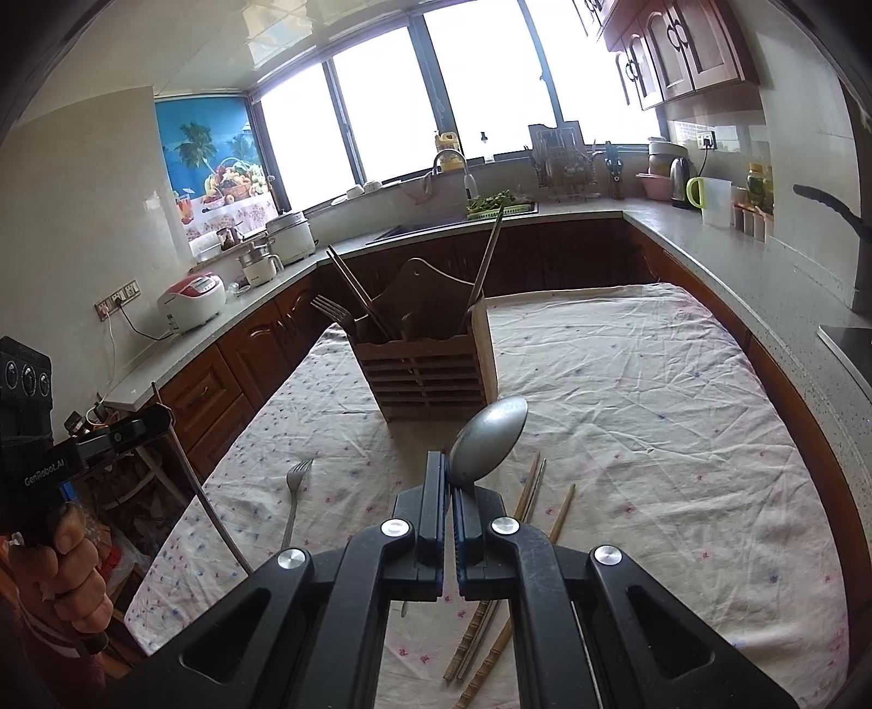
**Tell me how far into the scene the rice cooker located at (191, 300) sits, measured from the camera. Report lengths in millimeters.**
From the lens, the rice cooker located at (191, 300) is about 1066 millimeters away.

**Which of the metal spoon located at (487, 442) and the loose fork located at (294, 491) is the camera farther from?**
As for the metal spoon located at (487, 442) and the loose fork located at (294, 491), the farther away is the loose fork.

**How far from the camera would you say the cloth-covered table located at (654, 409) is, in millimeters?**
The cloth-covered table located at (654, 409) appears at a camera distance of 333 millimeters.

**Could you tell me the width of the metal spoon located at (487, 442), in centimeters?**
Edge to edge, the metal spoon located at (487, 442) spans 1.7 centimeters.

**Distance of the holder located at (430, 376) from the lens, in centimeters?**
Seen from the camera, the holder located at (430, 376) lies at a depth of 37.6 centimeters.

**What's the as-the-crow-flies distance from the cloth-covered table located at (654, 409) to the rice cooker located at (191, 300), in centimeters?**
Straight-line distance, the cloth-covered table located at (654, 409) to the rice cooker located at (191, 300): 151.2 centimeters.

